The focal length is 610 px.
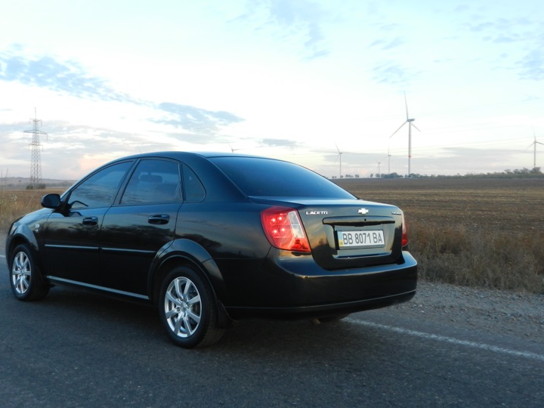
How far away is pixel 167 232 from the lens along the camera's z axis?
190 inches

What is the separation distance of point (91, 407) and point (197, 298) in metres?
1.30

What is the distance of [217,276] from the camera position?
441cm

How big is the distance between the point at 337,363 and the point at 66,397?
6.19 feet

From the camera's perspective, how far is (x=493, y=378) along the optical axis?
4144mm

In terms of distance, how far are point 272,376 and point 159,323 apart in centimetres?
178

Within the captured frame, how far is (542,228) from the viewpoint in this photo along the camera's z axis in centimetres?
1829

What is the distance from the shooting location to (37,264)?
635 cm

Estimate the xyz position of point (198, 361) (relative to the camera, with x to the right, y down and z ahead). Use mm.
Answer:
(-537, 1149, 4428)

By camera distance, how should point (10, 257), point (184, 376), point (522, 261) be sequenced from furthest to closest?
1. point (522, 261)
2. point (10, 257)
3. point (184, 376)

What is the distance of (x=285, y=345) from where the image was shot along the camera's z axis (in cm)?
491

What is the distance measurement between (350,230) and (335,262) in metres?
0.31

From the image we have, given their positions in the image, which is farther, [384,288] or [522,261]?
[522,261]

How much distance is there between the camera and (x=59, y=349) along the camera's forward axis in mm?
4699

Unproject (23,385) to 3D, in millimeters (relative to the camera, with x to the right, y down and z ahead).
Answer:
(-1592, 1162, 3844)

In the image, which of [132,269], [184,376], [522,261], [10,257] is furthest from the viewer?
[522,261]

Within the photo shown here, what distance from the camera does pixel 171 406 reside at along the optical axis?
3.54 meters

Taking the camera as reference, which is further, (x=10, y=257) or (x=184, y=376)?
(x=10, y=257)

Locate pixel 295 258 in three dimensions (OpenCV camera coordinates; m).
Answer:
(0.16, 0.38, 4.24)

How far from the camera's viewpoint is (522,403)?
368 cm

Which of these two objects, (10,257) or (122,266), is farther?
(10,257)

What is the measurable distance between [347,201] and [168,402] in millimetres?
2127

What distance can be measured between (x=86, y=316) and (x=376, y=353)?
2.84m
